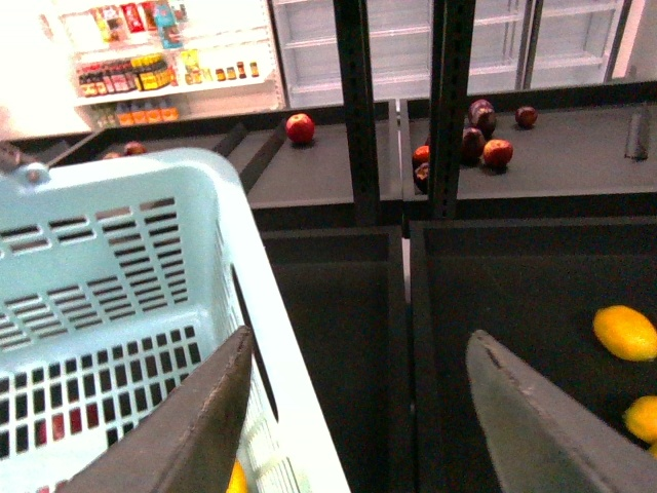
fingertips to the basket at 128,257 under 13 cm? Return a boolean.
false

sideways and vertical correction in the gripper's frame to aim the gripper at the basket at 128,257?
17.1 cm to the left, 10.0 cm down

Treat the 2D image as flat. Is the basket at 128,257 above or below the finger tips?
above

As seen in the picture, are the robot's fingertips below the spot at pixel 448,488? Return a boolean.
false

